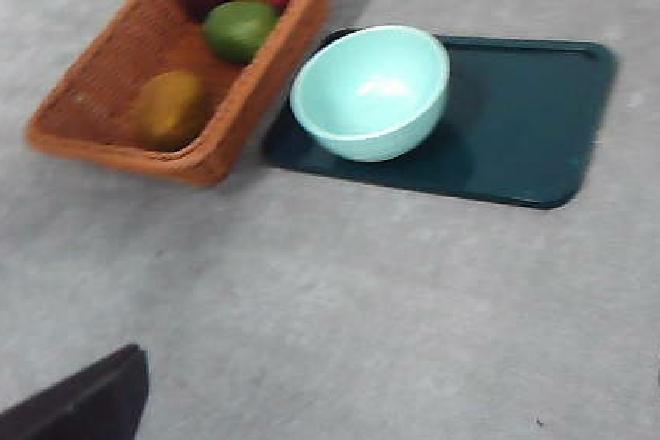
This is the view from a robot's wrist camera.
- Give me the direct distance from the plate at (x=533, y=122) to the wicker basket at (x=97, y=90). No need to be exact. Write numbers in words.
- Thirty-nine centimetres
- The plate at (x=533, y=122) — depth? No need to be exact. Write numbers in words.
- Fifty-four centimetres
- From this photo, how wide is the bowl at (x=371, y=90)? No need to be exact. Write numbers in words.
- Twelve centimetres
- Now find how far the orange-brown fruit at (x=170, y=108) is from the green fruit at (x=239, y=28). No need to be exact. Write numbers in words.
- Ten centimetres
